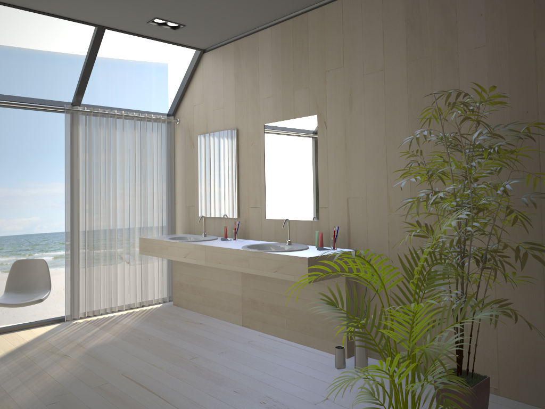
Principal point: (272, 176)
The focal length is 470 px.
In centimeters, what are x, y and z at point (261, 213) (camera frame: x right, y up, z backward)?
(-10, -34, -433)

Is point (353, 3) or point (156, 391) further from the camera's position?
point (353, 3)

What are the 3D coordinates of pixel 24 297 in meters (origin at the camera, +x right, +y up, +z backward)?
(-2.07, -1.01, -3.93)

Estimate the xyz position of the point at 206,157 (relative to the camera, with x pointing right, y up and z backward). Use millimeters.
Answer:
(-690, 192, -4944)

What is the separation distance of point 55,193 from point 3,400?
12081 mm

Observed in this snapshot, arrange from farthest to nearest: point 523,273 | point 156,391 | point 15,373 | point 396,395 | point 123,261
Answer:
point 123,261, point 15,373, point 156,391, point 523,273, point 396,395

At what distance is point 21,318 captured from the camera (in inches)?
524

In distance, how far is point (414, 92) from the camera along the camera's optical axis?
126 inches

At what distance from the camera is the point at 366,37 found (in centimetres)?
349

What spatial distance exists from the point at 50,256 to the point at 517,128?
544 inches

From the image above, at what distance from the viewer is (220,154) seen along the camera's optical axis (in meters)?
4.77

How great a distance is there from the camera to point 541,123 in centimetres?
218

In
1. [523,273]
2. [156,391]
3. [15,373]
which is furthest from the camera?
[15,373]

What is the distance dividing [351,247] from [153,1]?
248 centimetres

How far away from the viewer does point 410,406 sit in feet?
8.71

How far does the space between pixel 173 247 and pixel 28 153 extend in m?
11.1

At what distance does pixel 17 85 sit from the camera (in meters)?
13.5

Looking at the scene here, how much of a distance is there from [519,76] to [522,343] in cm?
153

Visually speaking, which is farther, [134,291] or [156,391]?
[134,291]

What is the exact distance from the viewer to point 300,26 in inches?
157

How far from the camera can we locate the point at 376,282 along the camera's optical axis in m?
1.91

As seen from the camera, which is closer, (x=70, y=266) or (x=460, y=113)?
(x=460, y=113)

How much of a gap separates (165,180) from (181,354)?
2.19 metres
